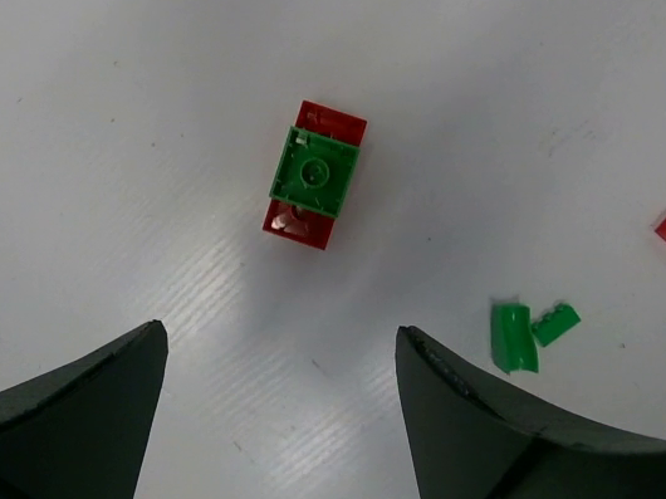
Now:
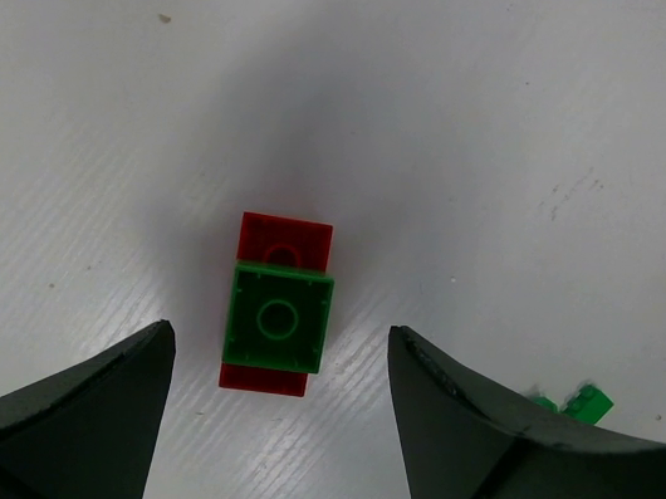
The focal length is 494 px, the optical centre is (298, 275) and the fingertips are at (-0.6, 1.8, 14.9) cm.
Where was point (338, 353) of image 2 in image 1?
[356, 235]
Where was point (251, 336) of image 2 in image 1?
[293, 181]
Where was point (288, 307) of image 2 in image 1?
[323, 164]
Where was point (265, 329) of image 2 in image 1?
[304, 178]
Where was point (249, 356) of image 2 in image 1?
[289, 196]
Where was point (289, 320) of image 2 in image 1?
[322, 174]
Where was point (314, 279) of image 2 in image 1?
[346, 146]
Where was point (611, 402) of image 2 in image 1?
[579, 318]
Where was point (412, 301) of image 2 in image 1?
[422, 204]
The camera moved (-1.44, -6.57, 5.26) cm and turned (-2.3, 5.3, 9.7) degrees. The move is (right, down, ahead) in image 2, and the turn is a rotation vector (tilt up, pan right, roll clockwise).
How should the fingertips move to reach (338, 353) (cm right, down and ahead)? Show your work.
Same point in image 1: (356, 235)
Lens distortion: small
Without the rotation = (356, 235) rotated by (2.3, -5.3, -9.7) degrees = (301, 210)
Disparity in y = 210 - 353 = -143 px
Pixels from centre = 210 - 275 = -65 px
Depth = (focal length × move down - pixels from centre × move ahead) / disparity = (494 × (-6.57) - (-65) × 5.26) / (-143) = (-3245.58 - (-341.9)) / (-143) = -2903.68 / (-143) = 20.3 cm
Right of the camera = (x - centre x) × depth / focal length = (338 - 298) × 20.3 / 494 = 1.6 cm
Down from the camera = (y - centre y) × depth / focal length = (353 - 275) × 20.3 / 494 = 3.2 cm
From the fingertips = (right, down, depth) - fingertips = (1.6, 3.2, 20.3) - (-0.6, 1.8, 14.9) = (2.2, 1.4, 5.4) cm
Between the fingers? no
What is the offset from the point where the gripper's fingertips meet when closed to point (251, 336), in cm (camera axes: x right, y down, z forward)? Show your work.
Same point in image 1: (293, 181)
Lens distortion: small
Without the rotation = (293, 181) rotated by (2.3, -5.3, -9.7) degrees = (229, 166)
Disparity in y = 166 - 336 = -170 px
Pixels from centre = 166 - 275 = -109 px
Depth = (focal length × move down - pixels from centre × move ahead) / disparity = (494 × (-6.57) - (-109) × 5.26) / (-170) = (-3245.58 - (-573.34)) / (-170) = -2672.24 / (-170) = 15.7 cm
Right of the camera = (x - centre x) × depth / focal length = (251 - 298) × 15.7 / 494 = -1.5 cm
Down from the camera = (y - centre y) × depth / focal length = (336 - 275) × 15.7 / 494 = 1.9 cm
From the fingertips = (right, down, depth) - fingertips = (-1.5, 1.9, 15.7) - (-0.6, 1.8, 14.9) = (-0.9, 0.1, 0.8) cm
Between the fingers? yes
